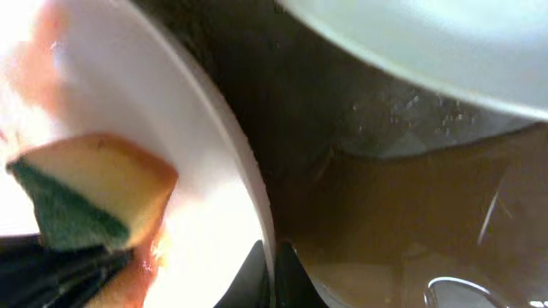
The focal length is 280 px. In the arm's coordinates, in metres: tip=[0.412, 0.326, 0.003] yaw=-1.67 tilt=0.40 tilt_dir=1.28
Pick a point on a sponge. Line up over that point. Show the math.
Sponge: pixel (86, 197)
Spot straight below the gripper: (277, 243)
Gap right in the picture ≈ -0.057 m
Gap up in the picture ≈ 0.020 m
Picture right, in the arm's axes = (cos(yaw), sin(yaw)) = (cos(-1.67), sin(-1.67)) = (-0.099, -0.995)
Picture up, in the arm's axes = (-sin(yaw), cos(yaw)) = (0.995, -0.099)
Move = gap right × picture right + gap up × picture up = -0.057 × (-0.099, -0.995) + 0.020 × (0.995, -0.099) = (0.026, 0.055) m
Goal = tip + move = (0.412, 0.326) + (0.026, 0.055) = (0.438, 0.381) m
Distance to move = √(0.026² + 0.055²) = 0.061 m
Lined up already (within 0.02 m)? 0.061 ≥ 0.02, so no
